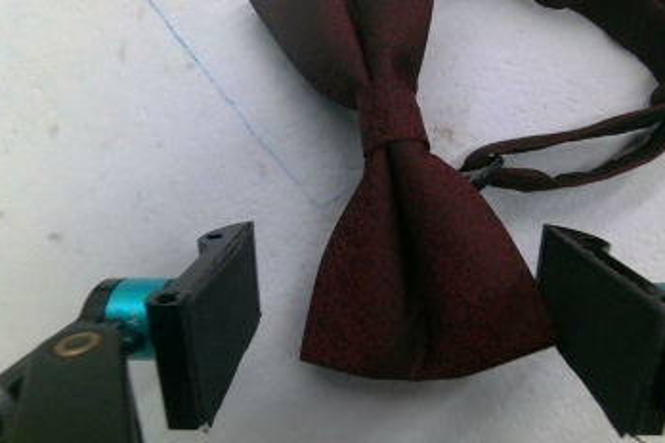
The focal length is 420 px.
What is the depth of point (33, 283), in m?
0.11
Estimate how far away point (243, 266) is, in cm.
8.7
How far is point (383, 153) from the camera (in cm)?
9.6
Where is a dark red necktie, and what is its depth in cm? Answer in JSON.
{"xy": [430, 310], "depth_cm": 9.4}
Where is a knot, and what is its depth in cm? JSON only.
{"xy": [390, 119], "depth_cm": 9.6}
